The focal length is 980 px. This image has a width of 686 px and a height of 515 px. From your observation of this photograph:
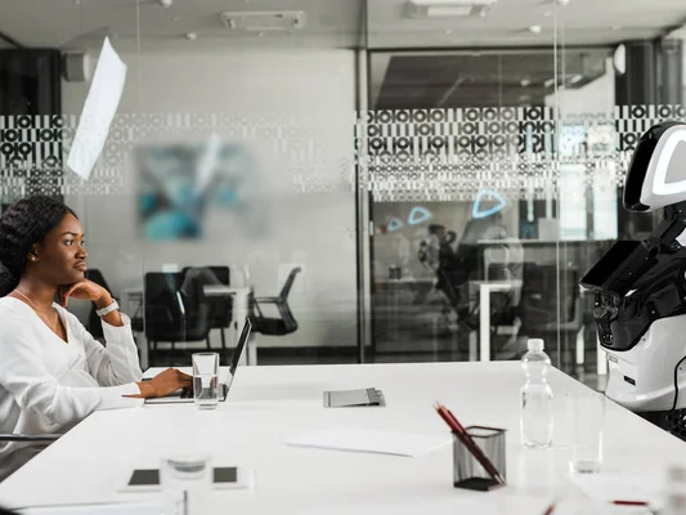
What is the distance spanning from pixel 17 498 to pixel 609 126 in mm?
4722

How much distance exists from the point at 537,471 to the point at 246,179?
3.98 metres

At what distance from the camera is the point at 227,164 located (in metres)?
5.62

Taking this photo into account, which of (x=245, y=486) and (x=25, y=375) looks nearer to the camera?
(x=245, y=486)

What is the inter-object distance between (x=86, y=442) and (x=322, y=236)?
11.5 ft

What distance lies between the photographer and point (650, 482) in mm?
1777

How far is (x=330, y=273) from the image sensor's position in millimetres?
5668

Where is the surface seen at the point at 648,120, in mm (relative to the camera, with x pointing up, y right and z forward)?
(814, 1811, 5785)

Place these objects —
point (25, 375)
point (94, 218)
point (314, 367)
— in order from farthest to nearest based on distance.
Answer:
point (94, 218) > point (314, 367) > point (25, 375)

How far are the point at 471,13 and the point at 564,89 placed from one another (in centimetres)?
70

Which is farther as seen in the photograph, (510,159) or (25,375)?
(510,159)

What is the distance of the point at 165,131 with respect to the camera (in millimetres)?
5604

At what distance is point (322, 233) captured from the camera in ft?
18.5

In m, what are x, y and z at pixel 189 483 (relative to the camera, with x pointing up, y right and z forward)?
(-0.34, -0.23, 1.48)

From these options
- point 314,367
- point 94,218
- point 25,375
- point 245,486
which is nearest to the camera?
point 245,486

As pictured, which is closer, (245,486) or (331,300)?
(245,486)

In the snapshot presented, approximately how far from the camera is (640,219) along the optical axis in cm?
583

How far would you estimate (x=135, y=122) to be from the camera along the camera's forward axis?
5600 mm

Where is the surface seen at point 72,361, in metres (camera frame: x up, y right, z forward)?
(-0.31, -0.81, 2.93)

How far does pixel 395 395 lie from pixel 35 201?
127cm

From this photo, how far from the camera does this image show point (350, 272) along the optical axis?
5.67m

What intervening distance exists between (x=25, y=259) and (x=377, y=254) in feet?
9.64

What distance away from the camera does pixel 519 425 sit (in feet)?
7.62
